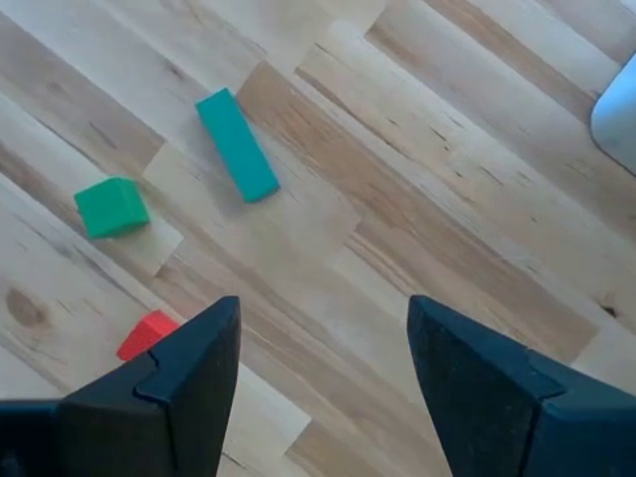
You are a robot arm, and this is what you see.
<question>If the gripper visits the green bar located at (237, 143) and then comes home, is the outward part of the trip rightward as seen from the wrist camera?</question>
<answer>no</answer>
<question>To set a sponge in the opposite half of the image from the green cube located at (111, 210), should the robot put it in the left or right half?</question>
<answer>right</answer>
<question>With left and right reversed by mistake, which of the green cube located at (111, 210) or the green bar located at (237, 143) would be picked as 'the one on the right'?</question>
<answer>the green cube</answer>
